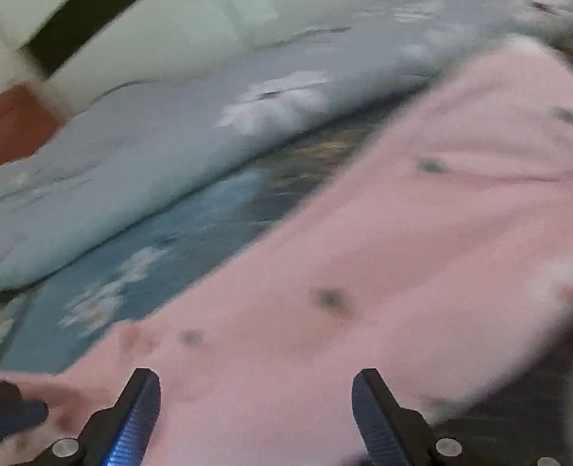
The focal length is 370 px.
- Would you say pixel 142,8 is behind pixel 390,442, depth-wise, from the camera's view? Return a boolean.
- True
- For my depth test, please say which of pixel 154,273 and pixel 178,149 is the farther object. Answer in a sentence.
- Between pixel 154,273 and pixel 178,149, the object deeper in the scene is pixel 178,149.
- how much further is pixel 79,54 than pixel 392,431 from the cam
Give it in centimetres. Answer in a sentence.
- From the camera, pixel 79,54 is more distant than pixel 392,431 by 148.6 centimetres.
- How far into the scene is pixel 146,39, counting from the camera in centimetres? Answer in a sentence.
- By my estimate, pixel 146,39 is 156.0 centimetres from the camera.
